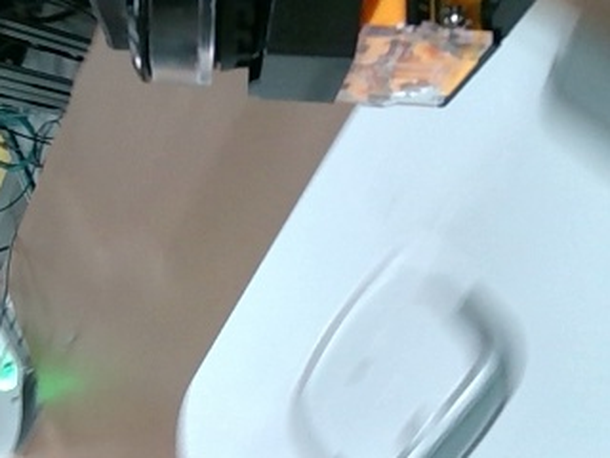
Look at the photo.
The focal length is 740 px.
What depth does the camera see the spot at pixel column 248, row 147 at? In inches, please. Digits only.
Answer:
27.6
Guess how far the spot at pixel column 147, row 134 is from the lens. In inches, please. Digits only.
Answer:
33.2
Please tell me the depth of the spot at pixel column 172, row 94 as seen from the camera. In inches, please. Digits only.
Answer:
31.9
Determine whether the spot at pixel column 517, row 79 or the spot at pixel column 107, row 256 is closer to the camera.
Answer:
spot at pixel column 517, row 79
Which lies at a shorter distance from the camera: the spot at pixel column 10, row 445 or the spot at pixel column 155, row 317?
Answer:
spot at pixel column 155, row 317
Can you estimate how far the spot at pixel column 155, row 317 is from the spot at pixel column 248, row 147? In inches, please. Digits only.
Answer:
8.7
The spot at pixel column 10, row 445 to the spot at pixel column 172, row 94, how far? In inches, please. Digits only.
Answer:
22.6
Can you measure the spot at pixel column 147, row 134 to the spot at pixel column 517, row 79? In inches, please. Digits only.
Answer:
23.3
